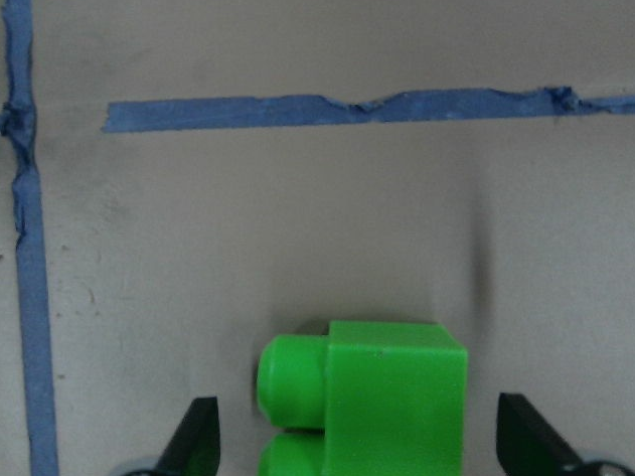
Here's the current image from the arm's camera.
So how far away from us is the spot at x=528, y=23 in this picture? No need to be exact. 152mm
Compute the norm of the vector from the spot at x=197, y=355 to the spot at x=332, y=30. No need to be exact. 119mm
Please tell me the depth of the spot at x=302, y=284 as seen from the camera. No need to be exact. 159mm
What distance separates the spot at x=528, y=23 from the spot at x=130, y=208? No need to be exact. 146mm
